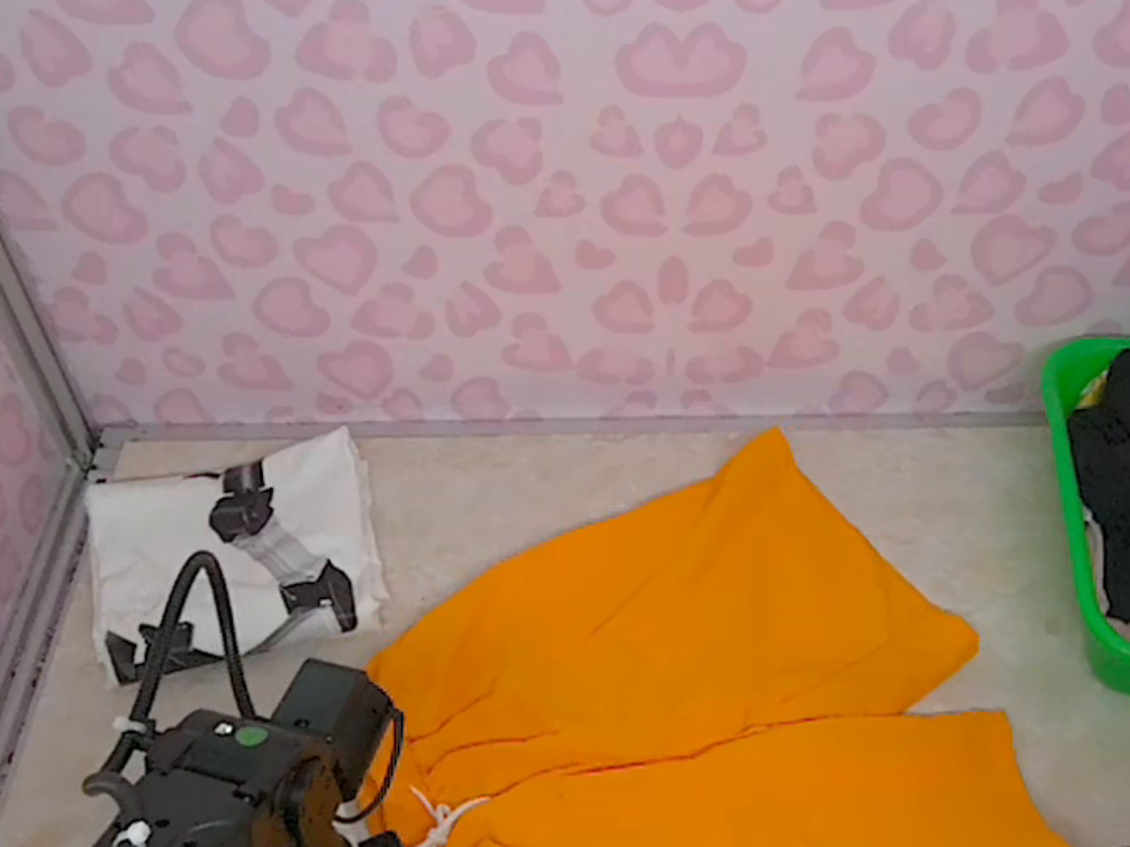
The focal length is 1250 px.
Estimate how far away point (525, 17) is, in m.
0.954
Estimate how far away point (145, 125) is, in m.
1.019
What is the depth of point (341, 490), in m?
1.145
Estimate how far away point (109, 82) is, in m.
0.988
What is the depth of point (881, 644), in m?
1.052
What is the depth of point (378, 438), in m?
1.233
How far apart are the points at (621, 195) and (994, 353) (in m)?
0.404
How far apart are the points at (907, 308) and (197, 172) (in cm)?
64.5
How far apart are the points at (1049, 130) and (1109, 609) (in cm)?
39.7
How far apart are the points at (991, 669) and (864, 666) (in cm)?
11.6
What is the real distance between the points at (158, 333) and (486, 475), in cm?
33.8
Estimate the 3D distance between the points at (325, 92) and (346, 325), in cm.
23.7
